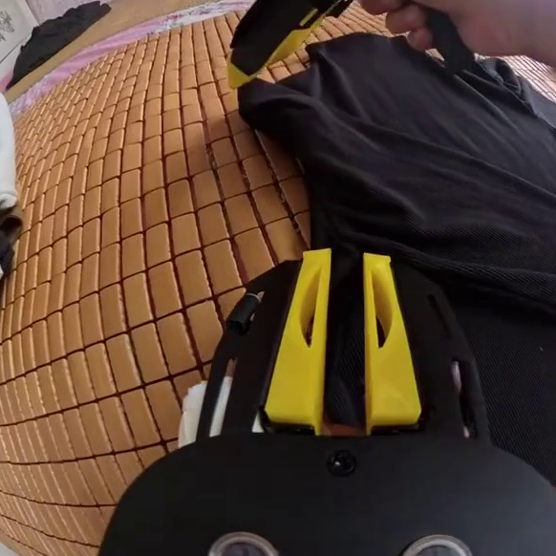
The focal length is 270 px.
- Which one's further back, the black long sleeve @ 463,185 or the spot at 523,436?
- the black long sleeve @ 463,185
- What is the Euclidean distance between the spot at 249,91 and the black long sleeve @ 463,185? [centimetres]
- 23.9 cm
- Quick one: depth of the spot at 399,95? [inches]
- 9.9 in
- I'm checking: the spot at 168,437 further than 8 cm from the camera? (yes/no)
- yes
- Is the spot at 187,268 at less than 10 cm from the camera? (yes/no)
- no
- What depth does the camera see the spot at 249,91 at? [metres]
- 0.242 m
